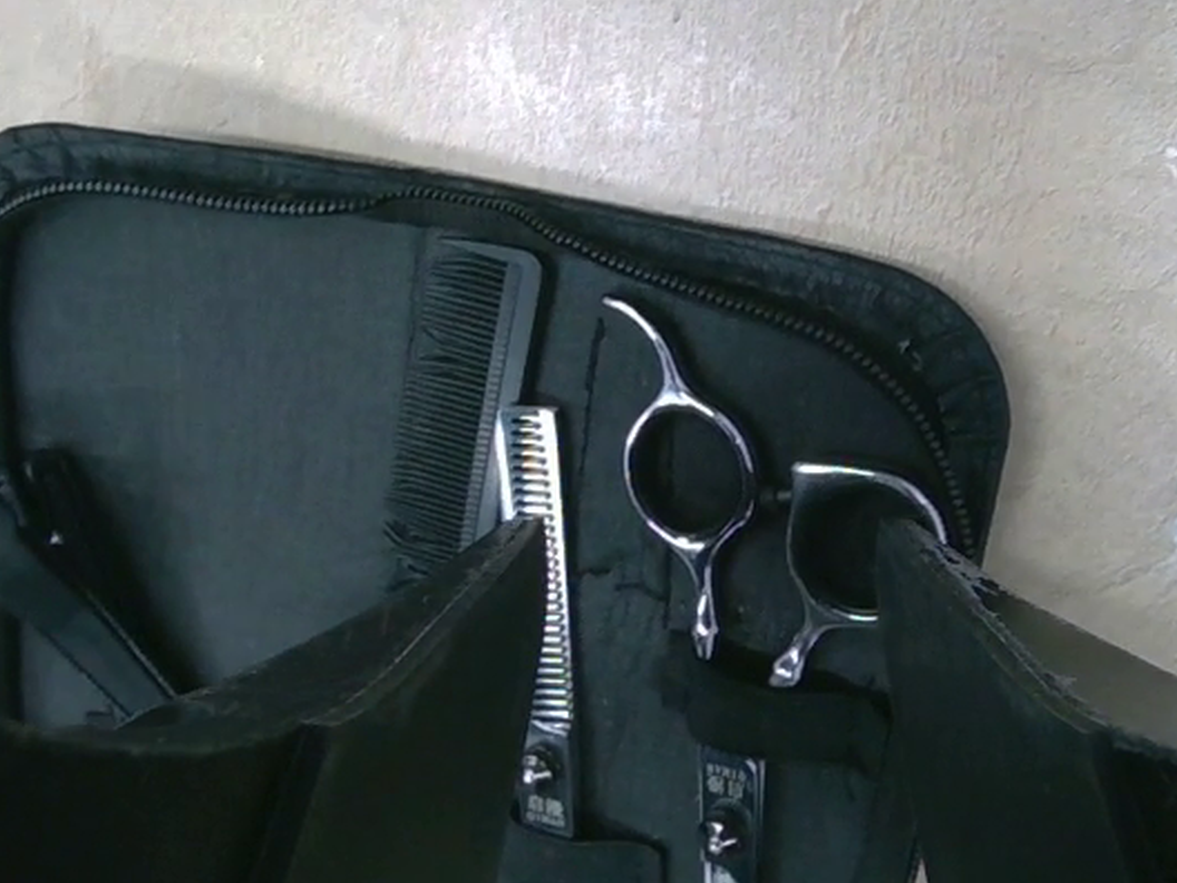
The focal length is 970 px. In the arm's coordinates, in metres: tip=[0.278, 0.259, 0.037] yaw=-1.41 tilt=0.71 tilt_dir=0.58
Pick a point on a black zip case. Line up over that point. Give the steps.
Black zip case: pixel (206, 377)
Going straight down, the gripper lands at: (742, 517)
Gap right in the image ≈ -0.113 m
Gap up in the image ≈ 0.018 m
Image right, in the arm's axes = (cos(yaw), sin(yaw)) = (cos(-1.41), sin(-1.41)) = (0.160, -0.987)
Image up, in the arm's axes = (-sin(yaw), cos(yaw)) = (0.987, 0.160)
Move = gap right × image right + gap up × image up = -0.113 × (0.160, -0.987) + 0.018 × (0.987, 0.160) = (0.000, 0.114) m
New position = tip + move = (0.278, 0.259) + (0.000, 0.114) = (0.278, 0.373) m
Length of the move = √(0.000² + 0.114²) = 0.114 m
Lined up already (within 0.02 m)? 0.114 ≥ 0.02, so no
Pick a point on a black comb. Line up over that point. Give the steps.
Black comb: pixel (469, 353)
Going straight down, the gripper lands at: (742, 517)
Gap right in the image ≈ -0.052 m
Gap up in the image ≈ 0.026 m
Image right, in the arm's axes = (cos(yaw), sin(yaw)) = (cos(-1.41), sin(-1.41)) = (0.160, -0.987)
Image up, in the arm's axes = (-sin(yaw), cos(yaw)) = (0.987, 0.160)
Move = gap right × image right + gap up × image up = -0.052 × (0.160, -0.987) + 0.026 × (0.987, 0.160) = (0.017, 0.055) m
New position = tip + move = (0.278, 0.259) + (0.017, 0.055) = (0.295, 0.314) m
Length of the move = √(0.017² + 0.055²) = 0.058 m
Lined up already (within 0.02 m)? 0.058 ≥ 0.02, so no
